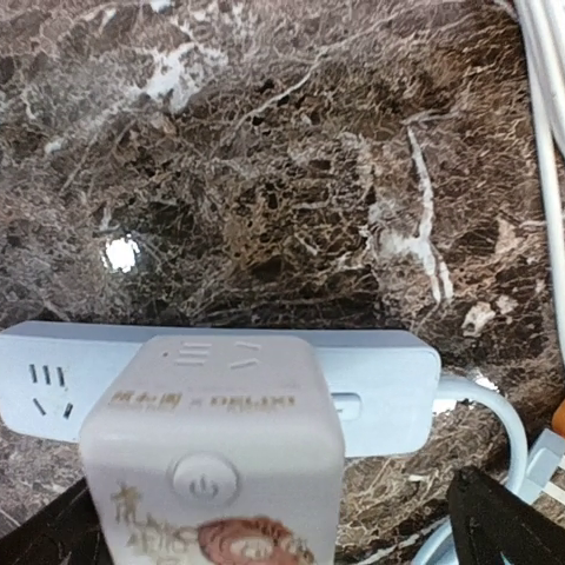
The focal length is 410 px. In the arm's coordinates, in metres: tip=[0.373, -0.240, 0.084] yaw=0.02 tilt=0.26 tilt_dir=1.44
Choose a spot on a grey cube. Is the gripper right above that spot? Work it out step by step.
Grey cube: at (212, 453)
Spot straight below the gripper: (288, 498)
Gap right in the picture ≈ -0.014 m
Gap up in the picture ≈ 0.025 m
Picture right, in the arm's axes = (cos(yaw), sin(yaw)) = (cos(0.02), sin(0.02)) = (1.000, 0.020)
Picture up, in the arm's axes = (-sin(yaw), cos(yaw)) = (-0.020, 1.000)
Move = gap right × picture right + gap up × picture up = -0.014 × (1.000, 0.020) + 0.025 × (-0.020, 1.000) = (-0.015, 0.025) m
Goal = tip + move = (0.373, -0.240) + (-0.015, 0.025) = (0.358, -0.215) m
Distance to move = √((-0.015)² + 0.025²) = 0.029 m
Lined up (within 0.02 m)? 0.029 ≥ 0.02, so no
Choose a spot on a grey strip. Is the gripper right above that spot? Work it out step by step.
Grey strip: at (41, 389)
Spot straight below the gripper: (288, 498)
Gap right in the picture ≈ -0.091 m
Gap up in the picture ≈ 0.010 m
Picture right, in the arm's axes = (cos(yaw), sin(yaw)) = (cos(0.02), sin(0.02)) = (1.000, 0.020)
Picture up, in the arm's axes = (-sin(yaw), cos(yaw)) = (-0.020, 1.000)
Move = gap right × picture right + gap up × picture up = -0.091 × (1.000, 0.020) + 0.010 × (-0.020, 1.000) = (-0.091, 0.008) m
Goal = tip + move = (0.373, -0.240) + (-0.091, 0.008) = (0.282, -0.232) m
Distance to move = √((-0.091)² + 0.008²) = 0.091 m
Lined up (within 0.02 m)? 0.091 ≥ 0.02, so no
